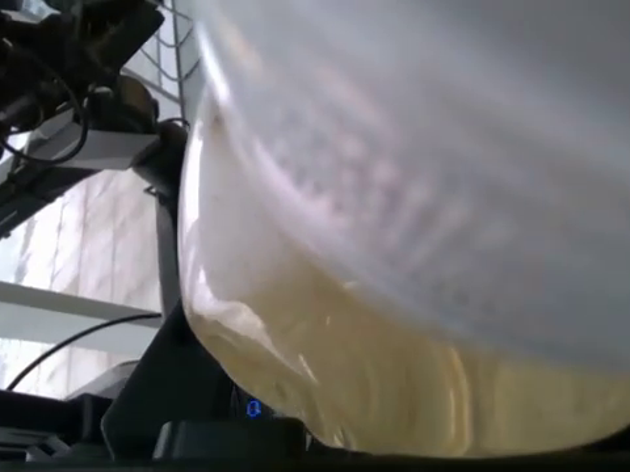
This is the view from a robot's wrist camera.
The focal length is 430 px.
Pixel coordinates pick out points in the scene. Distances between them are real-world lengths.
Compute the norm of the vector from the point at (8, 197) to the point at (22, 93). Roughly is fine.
6 in
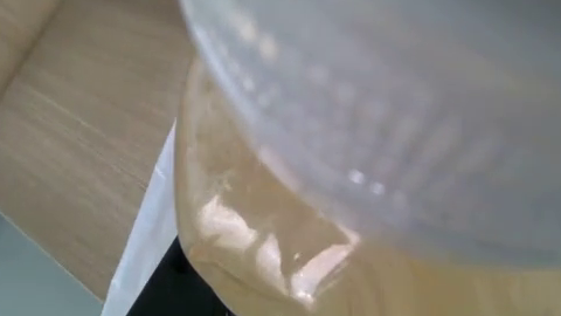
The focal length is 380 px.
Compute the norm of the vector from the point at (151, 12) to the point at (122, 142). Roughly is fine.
7 in
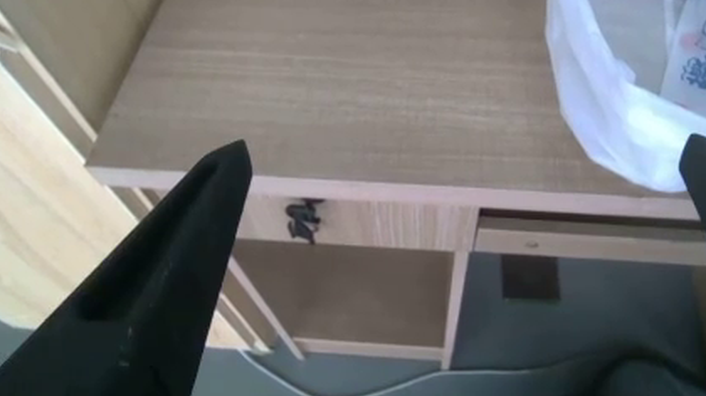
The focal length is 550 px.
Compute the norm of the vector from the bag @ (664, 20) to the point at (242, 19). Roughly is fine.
16 in
